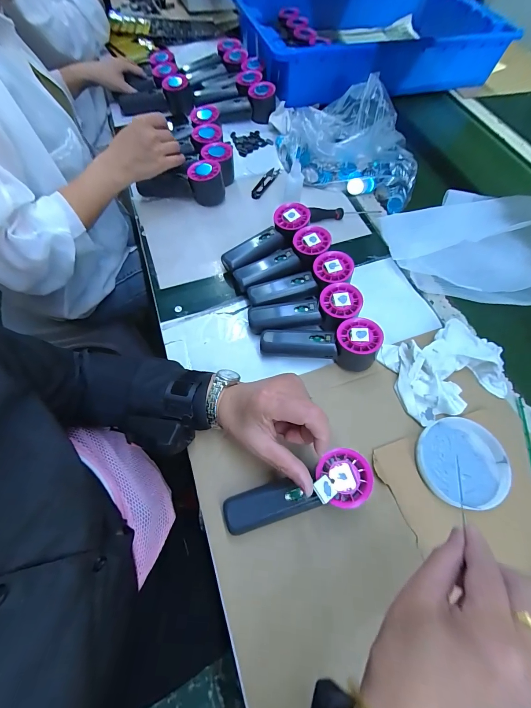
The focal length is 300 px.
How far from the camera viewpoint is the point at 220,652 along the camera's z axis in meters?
0.418

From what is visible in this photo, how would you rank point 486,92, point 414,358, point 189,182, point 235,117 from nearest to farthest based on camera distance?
point 414,358 < point 189,182 < point 235,117 < point 486,92

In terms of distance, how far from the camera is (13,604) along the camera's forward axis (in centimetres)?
17.0

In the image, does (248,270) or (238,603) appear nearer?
(238,603)

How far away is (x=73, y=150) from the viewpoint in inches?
18.62

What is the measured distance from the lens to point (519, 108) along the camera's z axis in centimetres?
88.2

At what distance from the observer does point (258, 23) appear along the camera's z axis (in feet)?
2.264

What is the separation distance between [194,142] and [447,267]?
510 millimetres

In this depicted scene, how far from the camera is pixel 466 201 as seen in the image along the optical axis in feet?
1.737

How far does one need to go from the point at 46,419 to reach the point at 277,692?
0.336 metres

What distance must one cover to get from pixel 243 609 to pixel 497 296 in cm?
57.4

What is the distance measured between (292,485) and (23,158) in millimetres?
536

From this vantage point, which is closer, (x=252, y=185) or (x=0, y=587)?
(x=0, y=587)

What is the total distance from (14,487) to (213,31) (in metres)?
1.228

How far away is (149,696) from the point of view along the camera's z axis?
37.7 centimetres

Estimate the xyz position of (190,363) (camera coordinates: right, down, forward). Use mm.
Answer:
(-103, 13, 415)

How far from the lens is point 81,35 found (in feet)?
2.346

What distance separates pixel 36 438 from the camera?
0.212 meters

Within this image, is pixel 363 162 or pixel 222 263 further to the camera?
pixel 363 162

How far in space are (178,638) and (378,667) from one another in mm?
347

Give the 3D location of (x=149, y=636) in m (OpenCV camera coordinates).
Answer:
(-0.155, 0.376, 0.402)

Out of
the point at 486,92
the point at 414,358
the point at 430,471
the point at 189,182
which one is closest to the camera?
the point at 430,471

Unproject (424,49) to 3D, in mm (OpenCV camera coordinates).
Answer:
(357, -682, 676)
